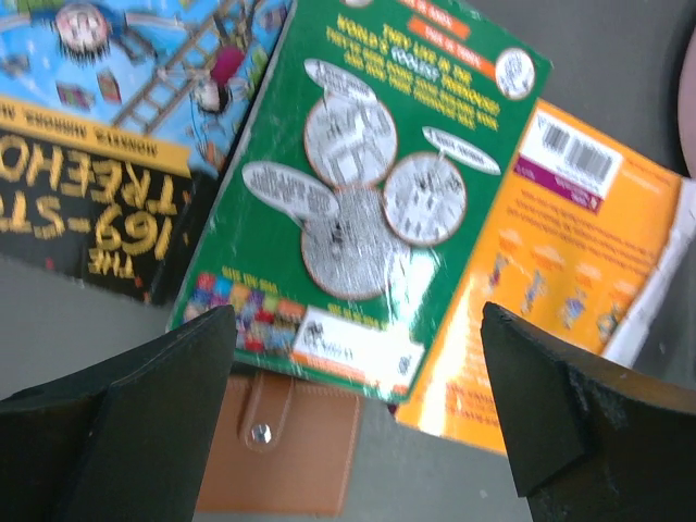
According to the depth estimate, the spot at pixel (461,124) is 0.211 m from the camera.
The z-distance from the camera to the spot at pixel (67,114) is 0.176 m.
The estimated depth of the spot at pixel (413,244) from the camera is 0.215 m.
